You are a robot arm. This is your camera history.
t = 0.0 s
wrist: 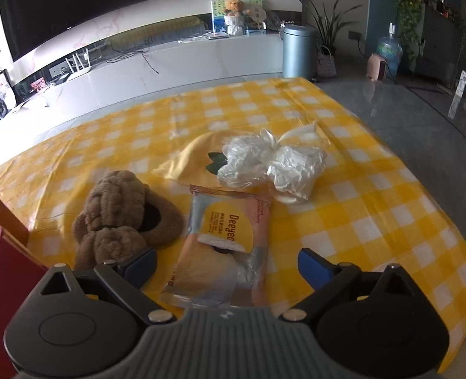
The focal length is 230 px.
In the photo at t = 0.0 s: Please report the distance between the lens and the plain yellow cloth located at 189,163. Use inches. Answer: Depth: 11 inches.
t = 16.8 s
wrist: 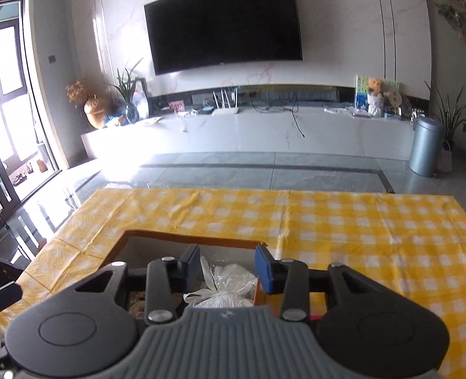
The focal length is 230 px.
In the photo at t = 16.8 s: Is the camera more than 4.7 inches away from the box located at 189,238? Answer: yes
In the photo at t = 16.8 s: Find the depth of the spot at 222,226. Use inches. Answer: Approximately 18 inches.
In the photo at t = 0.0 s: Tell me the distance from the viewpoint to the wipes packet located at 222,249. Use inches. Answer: 7 inches.
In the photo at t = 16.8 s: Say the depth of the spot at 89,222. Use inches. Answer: 21 inches from the camera.
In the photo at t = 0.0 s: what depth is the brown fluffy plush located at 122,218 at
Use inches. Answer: The camera is 8 inches from the brown fluffy plush located at 122,218.
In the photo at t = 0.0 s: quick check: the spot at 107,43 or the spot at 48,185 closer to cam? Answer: The spot at 48,185 is the nearer one.
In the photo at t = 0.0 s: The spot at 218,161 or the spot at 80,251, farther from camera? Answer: Probably the spot at 218,161.
